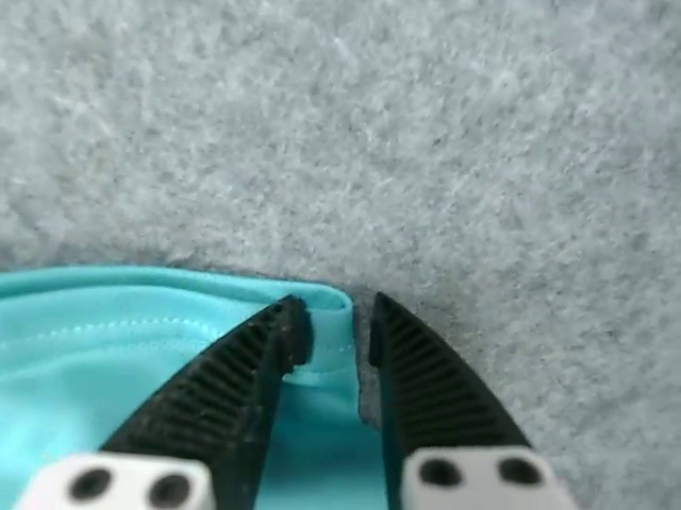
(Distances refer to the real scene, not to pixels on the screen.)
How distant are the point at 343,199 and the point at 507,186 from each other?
1.46 inches

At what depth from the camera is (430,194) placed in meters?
0.11

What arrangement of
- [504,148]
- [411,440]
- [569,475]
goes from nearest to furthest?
[411,440] → [504,148] → [569,475]

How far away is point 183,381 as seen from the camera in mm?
96

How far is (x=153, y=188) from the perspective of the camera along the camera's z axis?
0.362 ft

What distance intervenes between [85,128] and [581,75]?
10.6 centimetres

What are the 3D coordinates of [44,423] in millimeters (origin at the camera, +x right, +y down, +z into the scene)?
(-74, 44, 123)

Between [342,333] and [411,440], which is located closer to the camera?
[411,440]

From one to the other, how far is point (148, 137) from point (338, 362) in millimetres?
69

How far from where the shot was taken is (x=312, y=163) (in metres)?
0.11

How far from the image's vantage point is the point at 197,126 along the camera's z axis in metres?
0.10

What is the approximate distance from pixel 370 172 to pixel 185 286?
52 millimetres

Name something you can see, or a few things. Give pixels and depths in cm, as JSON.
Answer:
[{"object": "teal shirt", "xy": [129, 351], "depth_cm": 12.0}]

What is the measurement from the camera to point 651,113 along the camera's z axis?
0.338ft

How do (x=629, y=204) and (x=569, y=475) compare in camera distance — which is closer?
(x=629, y=204)

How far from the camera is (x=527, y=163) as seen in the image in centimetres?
10.7

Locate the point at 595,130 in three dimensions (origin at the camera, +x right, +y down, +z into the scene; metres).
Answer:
(0.056, -0.026, 0.105)

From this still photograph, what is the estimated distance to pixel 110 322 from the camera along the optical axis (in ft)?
0.39
